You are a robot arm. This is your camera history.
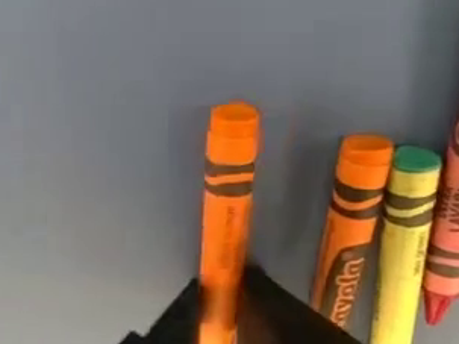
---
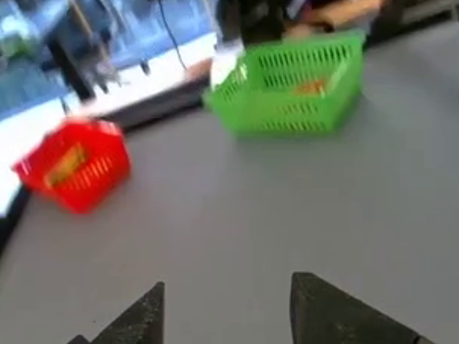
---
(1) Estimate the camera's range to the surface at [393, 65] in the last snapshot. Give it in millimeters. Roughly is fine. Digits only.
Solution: 580
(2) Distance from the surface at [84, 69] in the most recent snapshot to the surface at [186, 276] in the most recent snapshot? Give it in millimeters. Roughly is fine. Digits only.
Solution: 2143
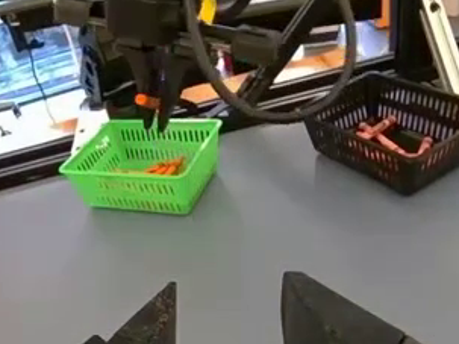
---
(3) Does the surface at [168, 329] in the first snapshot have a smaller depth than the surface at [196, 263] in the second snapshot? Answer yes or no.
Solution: yes
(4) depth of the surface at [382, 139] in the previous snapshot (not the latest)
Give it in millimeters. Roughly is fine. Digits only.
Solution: 485
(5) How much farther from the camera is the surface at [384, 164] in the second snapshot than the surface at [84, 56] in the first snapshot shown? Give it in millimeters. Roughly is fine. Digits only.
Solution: 373
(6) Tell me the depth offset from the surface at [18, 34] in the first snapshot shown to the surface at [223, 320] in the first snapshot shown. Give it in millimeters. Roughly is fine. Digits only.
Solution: 23
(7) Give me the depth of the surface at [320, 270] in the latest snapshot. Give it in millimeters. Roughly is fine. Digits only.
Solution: 408
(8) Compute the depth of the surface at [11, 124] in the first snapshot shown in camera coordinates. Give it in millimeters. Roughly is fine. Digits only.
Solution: 89
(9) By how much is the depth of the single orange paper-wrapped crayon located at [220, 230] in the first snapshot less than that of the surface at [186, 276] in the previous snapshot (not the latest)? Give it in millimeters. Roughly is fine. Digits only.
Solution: 335
